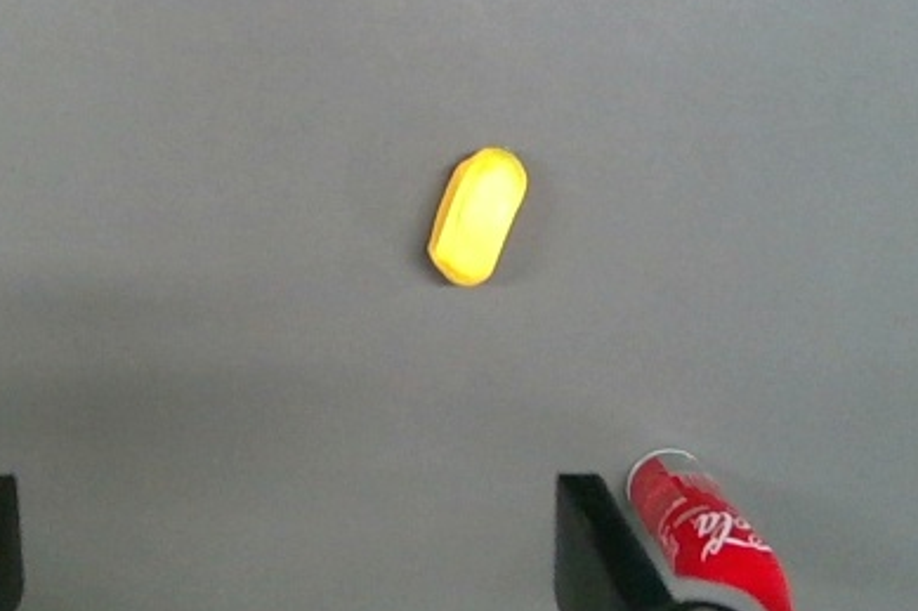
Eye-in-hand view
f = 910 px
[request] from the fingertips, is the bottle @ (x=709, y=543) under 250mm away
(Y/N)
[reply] N
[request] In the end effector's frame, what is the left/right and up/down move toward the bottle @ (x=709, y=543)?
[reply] right by 207mm, down by 180mm
